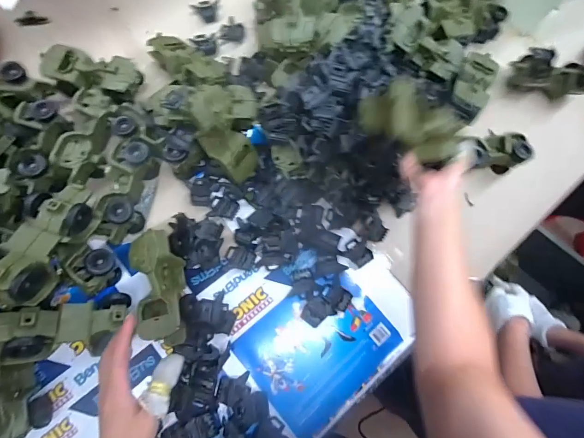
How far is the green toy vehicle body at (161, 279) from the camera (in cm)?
56.1
